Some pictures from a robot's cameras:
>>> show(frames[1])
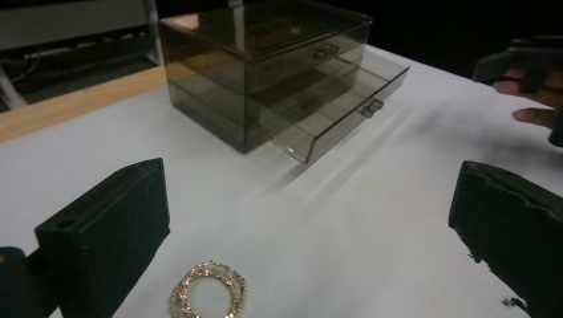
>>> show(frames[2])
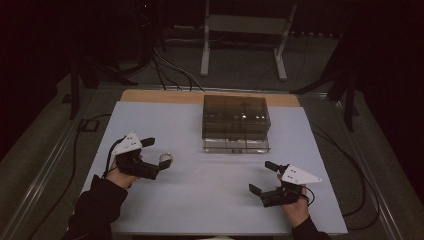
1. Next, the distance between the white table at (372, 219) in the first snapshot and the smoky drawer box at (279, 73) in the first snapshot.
Taking depth into account, the white table at (372, 219) in the first snapshot and the smoky drawer box at (279, 73) in the first snapshot are 16.3 cm apart.
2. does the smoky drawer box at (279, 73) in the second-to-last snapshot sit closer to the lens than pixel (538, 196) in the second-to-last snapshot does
No
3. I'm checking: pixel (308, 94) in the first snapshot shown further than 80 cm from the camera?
No
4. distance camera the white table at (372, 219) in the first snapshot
Along the camera's viewing axis, the white table at (372, 219) in the first snapshot is 26.3 cm out.
